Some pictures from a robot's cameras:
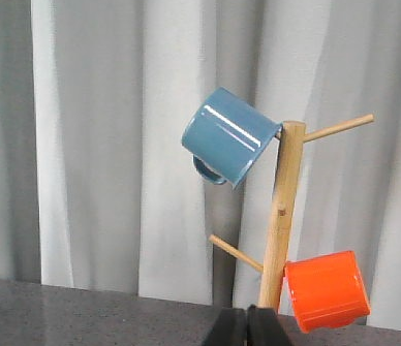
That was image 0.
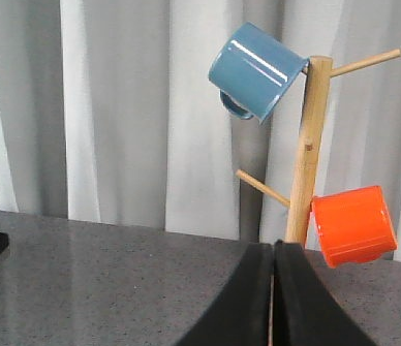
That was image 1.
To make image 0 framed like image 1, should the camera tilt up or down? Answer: down
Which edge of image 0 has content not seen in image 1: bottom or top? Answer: top
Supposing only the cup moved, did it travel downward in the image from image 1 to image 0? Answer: yes
